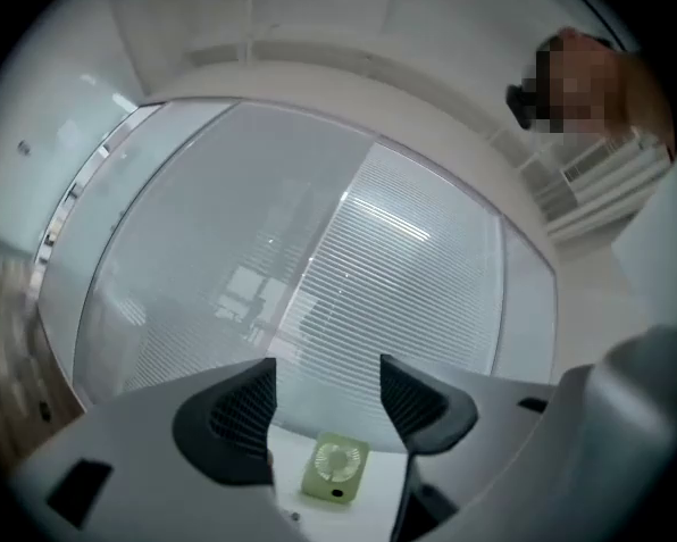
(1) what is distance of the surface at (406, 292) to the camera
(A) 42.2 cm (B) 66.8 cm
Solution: B
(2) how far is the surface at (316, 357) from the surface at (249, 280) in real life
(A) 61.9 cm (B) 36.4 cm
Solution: B
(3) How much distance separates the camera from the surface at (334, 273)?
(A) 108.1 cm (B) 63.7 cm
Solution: B
